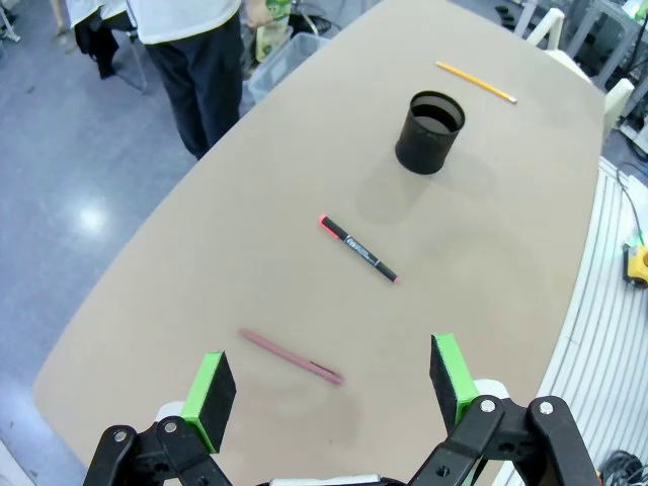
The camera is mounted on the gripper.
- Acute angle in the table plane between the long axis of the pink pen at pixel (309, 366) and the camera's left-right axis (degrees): 26 deg
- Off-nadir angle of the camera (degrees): 23 deg
